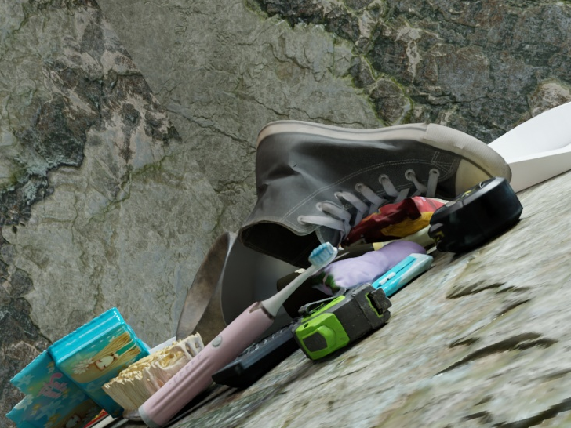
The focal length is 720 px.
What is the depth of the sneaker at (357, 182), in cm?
64.1
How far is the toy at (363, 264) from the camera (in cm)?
63.3
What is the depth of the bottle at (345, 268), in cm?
70.4
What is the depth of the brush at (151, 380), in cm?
76.9
